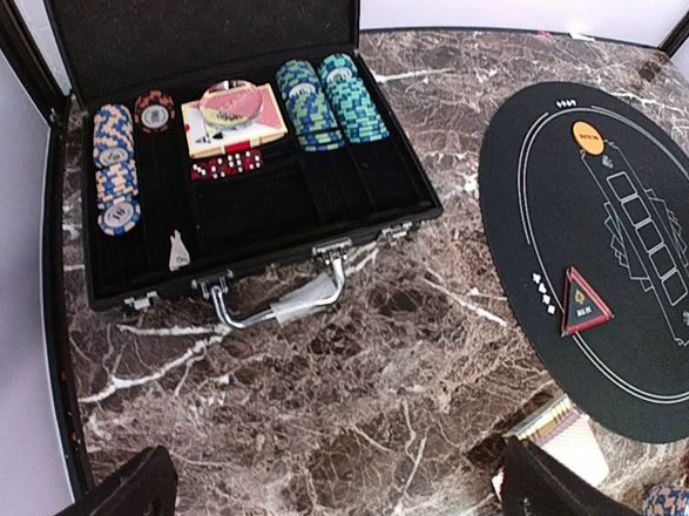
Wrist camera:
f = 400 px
Depth reading at the spot at (544, 280)?
A) 35.3 cm
B) 49.5 cm
C) 25.1 cm

A

If I'm looking through this camera, how far away is the spot at (304, 194)?
A) 63.7 cm
B) 34.3 cm

B

dist the case at (198, 24) to the spot at (671, 279)?
A) 59.2 cm
B) 234.9 cm
C) 117.9 cm

A

camera to the case at (198, 24) distance pls
A) 31.9 cm
B) 15.1 cm
C) 7.2 cm

A

How much extra distance from the camera does the spot at (671, 279) have compared with the spot at (190, 372)?
A) 17.0 cm
B) 31.9 cm
C) 9.1 cm

C

Can you tell how much farther the camera is from the spot at (517, 59) than from the spot at (325, 323)?
A) 34.6 cm
B) 16.8 cm

B

Taking depth into account, what's the distance between the spot at (190, 372) and the spot at (517, 59)?
A) 55.1 cm
B) 28.8 cm
C) 105.7 cm

A

how far away is the spot at (40, 398) from the camera in this shot
A) 61.6 cm
B) 41.4 cm
C) 27.9 cm
D) 18.8 cm

C

